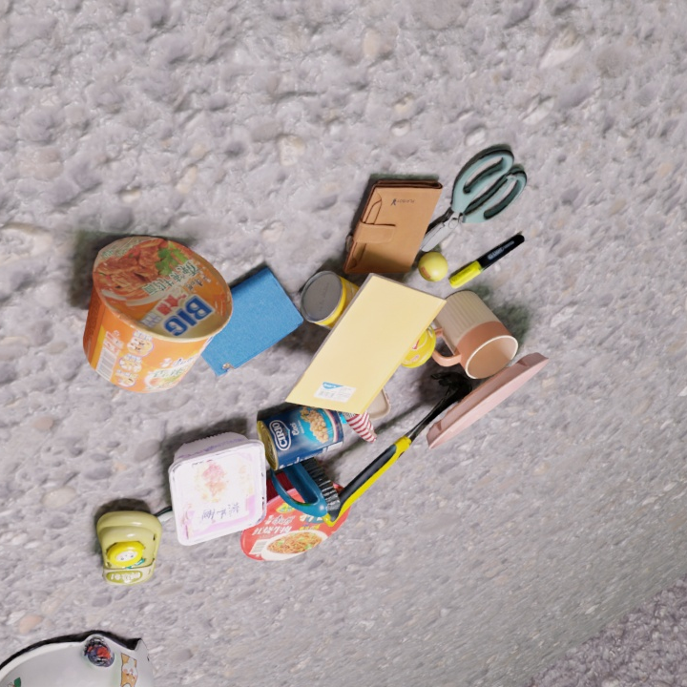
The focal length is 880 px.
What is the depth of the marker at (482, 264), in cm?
123.7
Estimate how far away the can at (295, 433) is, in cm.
127.4
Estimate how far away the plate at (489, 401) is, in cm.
134.0
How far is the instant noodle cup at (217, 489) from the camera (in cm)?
126.2
